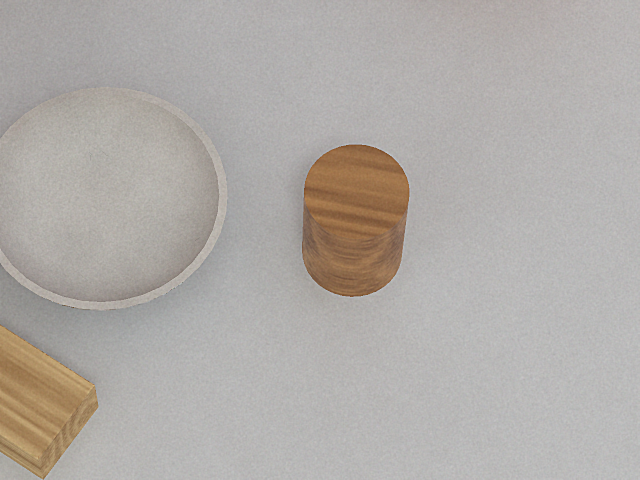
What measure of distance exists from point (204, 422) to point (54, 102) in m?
0.130

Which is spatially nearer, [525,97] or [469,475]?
[469,475]

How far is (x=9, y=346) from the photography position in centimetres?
82.4

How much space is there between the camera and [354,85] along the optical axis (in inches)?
35.27

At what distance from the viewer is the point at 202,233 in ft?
2.802

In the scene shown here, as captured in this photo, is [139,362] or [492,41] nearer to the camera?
[139,362]

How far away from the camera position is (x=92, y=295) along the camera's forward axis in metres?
0.847

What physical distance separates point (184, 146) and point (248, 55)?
0.174 feet

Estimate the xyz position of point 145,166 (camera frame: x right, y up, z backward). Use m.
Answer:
(-0.064, 0.027, -0.874)

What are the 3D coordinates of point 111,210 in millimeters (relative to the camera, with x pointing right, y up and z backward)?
(-76, 11, -867)

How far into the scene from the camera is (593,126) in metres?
0.891

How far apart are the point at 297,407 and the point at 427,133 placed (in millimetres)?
120

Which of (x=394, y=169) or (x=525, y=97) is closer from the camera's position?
(x=394, y=169)

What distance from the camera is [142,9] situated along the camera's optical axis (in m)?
0.908

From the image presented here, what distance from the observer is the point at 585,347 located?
2.797 feet

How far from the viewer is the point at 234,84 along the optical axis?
35.23 inches

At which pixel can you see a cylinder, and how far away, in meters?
[354, 219], 0.818 meters

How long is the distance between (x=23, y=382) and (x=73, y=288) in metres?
0.046
